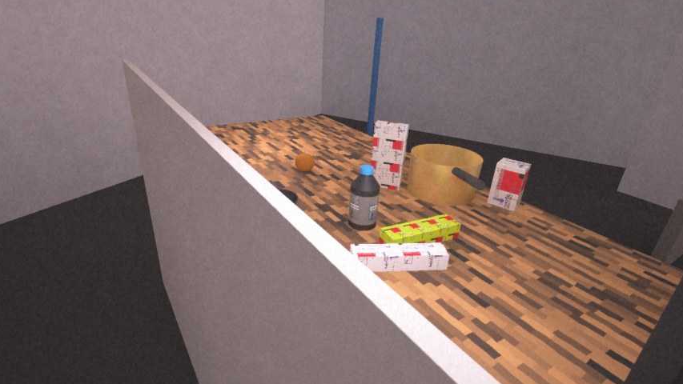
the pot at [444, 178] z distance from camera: 0.974 m.
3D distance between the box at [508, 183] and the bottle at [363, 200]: 0.430 m.
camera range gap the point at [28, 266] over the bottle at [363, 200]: 0.989 m.
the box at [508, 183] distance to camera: 0.984 m.
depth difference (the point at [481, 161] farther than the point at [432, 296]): 0.360 m.
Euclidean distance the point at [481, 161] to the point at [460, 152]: 0.104 m.
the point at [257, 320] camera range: 0.497 m.
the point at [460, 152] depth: 1.118 m.
